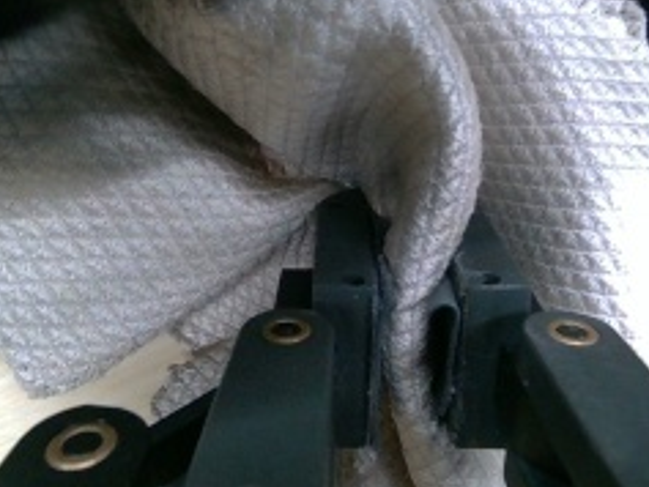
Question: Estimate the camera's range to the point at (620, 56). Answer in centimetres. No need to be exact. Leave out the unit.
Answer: 8

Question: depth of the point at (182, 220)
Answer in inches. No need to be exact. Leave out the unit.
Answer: 3

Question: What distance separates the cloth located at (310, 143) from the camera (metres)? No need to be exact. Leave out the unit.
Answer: 0.09

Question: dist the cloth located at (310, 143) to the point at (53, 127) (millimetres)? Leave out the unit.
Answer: 36

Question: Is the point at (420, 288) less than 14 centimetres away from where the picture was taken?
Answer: Yes

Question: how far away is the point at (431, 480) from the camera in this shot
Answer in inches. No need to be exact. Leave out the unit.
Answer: 3

